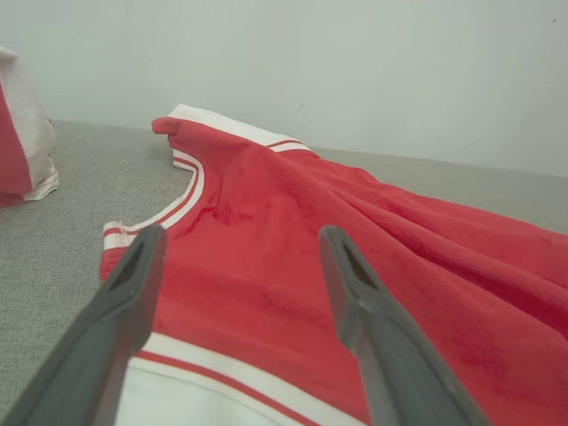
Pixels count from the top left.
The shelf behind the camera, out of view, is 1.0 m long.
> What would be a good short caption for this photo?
Gripper over red and white clothing
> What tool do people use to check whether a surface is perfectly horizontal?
A spirit level
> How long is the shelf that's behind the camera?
The shelf is 1.0 m long.
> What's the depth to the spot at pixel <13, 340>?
16.8 cm
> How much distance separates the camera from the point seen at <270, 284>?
22.1 cm
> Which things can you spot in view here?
I can see a red garment with white striped trim, part of another red and white cloth, two grey gripper fingers, a grey surface and a pale wall.
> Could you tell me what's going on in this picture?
Two gripper fingers reach toward a red garment with white trim that is spread out on a grey surface.
